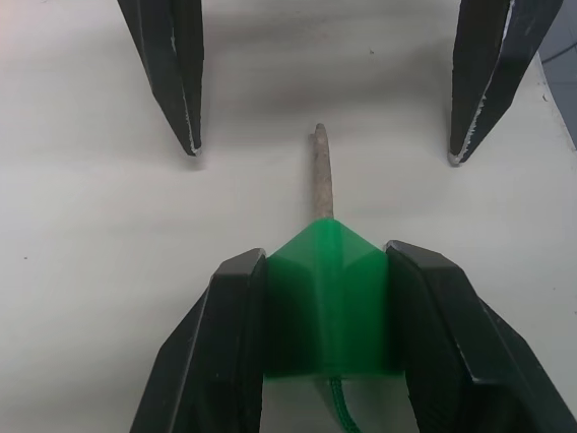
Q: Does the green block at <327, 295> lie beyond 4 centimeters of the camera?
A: Yes.
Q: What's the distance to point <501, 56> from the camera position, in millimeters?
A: 89 millimeters.
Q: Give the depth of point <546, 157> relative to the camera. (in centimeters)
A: 10.8 centimeters.
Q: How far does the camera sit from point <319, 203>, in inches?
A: 4.1 inches.
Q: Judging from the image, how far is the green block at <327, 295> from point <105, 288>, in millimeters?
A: 59 millimeters.
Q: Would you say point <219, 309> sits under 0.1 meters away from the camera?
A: Yes.
